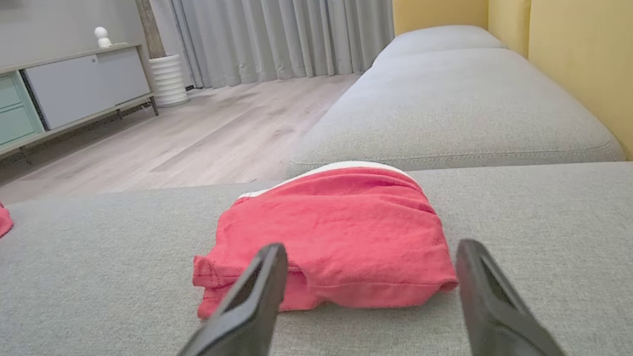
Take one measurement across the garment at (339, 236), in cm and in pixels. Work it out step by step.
Actual size ~ 16.4 cm
Edge pixels: (215, 243), (442, 231)
Apparent size = sqrt((442 - 215)**2 + (243 - 231)**2) = 227 px
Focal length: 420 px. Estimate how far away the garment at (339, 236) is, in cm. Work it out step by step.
Distance from the camera = focal length * actual size / apparent size = 420 * 16.4 / 227 = 30.3 cm
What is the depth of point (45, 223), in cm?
47.5
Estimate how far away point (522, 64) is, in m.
1.160
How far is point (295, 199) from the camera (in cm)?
31.1
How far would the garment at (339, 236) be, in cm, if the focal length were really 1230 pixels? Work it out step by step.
Distance from the camera = focal length * actual size / apparent size = 1230 * 16.4 / 227 = 88.9 cm
